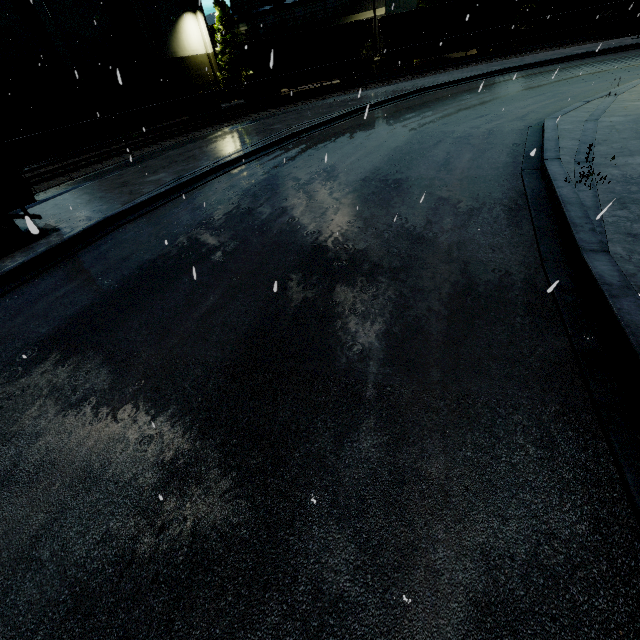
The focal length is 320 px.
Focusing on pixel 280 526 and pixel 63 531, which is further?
pixel 63 531

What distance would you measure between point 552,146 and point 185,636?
11.0m

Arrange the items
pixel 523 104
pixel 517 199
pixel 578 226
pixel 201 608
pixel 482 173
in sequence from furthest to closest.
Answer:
1. pixel 523 104
2. pixel 482 173
3. pixel 517 199
4. pixel 578 226
5. pixel 201 608

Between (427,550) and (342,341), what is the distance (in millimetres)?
2431

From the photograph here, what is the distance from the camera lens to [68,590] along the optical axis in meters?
2.59

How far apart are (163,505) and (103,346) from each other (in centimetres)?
314

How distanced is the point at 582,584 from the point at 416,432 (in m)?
1.45

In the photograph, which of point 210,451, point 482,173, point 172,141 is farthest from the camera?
point 172,141

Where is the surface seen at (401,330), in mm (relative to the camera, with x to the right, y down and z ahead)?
(1090, 140, 4281)

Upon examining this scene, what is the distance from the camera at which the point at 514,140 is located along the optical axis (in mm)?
9820

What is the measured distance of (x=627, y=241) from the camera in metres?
4.55

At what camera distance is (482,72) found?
21734mm

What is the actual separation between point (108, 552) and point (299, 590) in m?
1.72

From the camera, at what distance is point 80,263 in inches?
309

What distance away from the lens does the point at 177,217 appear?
9.34 metres

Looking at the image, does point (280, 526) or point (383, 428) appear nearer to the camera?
point (280, 526)

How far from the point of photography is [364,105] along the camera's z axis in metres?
18.5

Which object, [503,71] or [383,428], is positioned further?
[503,71]

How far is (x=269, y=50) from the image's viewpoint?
26.5 meters

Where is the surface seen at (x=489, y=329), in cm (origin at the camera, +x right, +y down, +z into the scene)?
(214, 12, 405)

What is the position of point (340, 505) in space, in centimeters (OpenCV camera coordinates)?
(18, 160, 276)

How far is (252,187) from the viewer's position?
10.4 m

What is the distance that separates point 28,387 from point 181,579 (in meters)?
3.88
